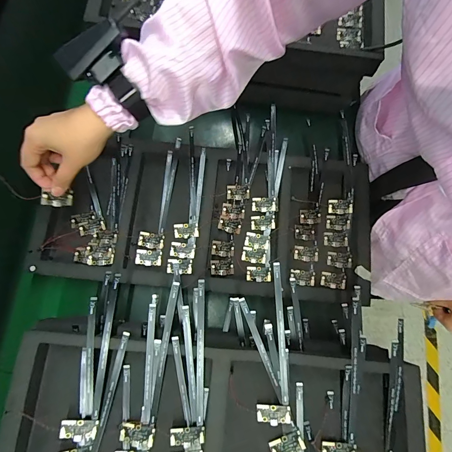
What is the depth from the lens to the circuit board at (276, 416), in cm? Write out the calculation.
Edges: (256, 414), (291, 416)
Real size parallel to the image plane ≈ 3.9 cm
Size in the image = sqrt((291 - 256)^2 + (416 - 414)^2) = 35 px
Focal length ≈ 300 px
Depth = focal length * real size / size in the image = 300 * 3.9 / 35 = 33.4 cm
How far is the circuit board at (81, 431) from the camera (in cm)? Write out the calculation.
Edges: (59, 432), (96, 432)
Real size parallel to the image plane ≈ 3.9 cm
Size in the image = 96 - 59 = 37 px
Depth = focal length * real size / size in the image = 300 * 3.9 / 37 = 31.6 cm
